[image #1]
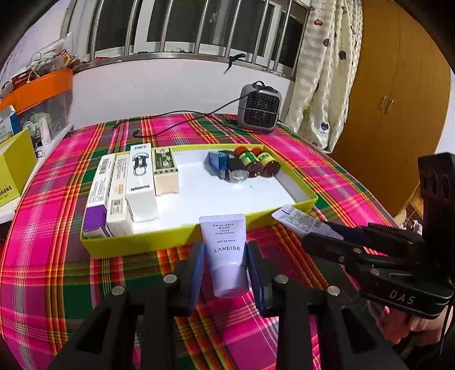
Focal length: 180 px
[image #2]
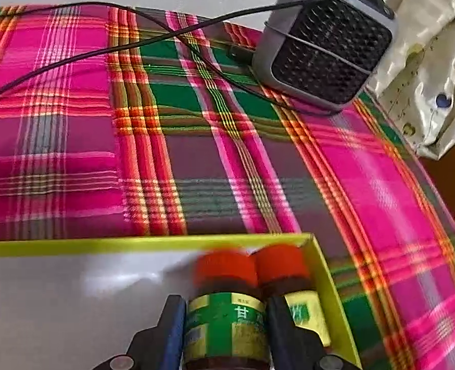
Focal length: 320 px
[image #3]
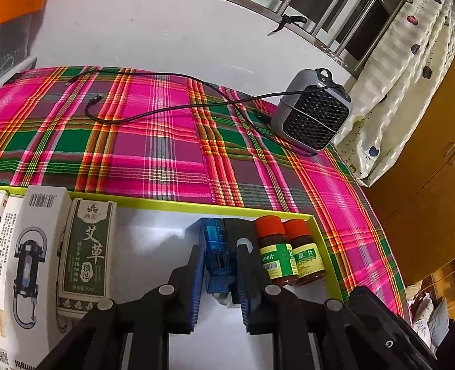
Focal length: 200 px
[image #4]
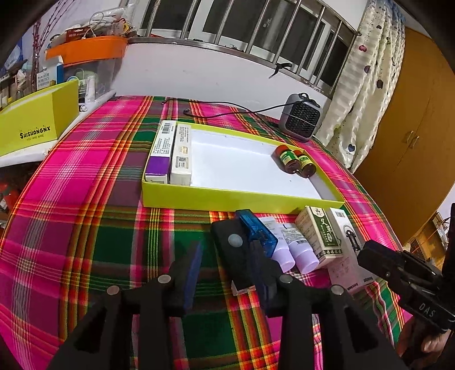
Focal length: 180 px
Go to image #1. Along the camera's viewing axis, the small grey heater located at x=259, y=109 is 42.7 centimeters out.
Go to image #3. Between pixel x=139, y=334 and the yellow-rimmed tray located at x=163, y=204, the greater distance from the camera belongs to the yellow-rimmed tray located at x=163, y=204.
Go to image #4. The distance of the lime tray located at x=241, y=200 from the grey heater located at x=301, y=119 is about 40.8 centimeters.
